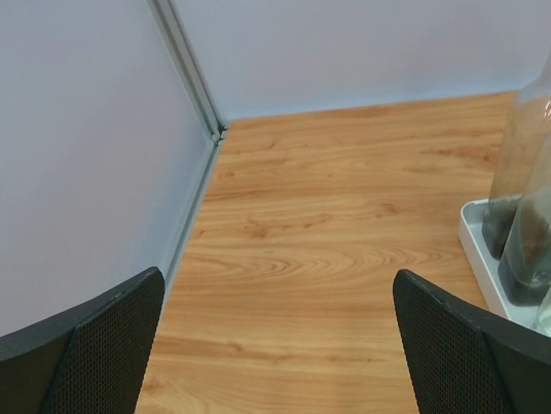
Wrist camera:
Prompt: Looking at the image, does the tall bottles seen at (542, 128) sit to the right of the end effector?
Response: Yes.

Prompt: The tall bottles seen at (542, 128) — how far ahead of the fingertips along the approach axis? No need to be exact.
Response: 19 cm.

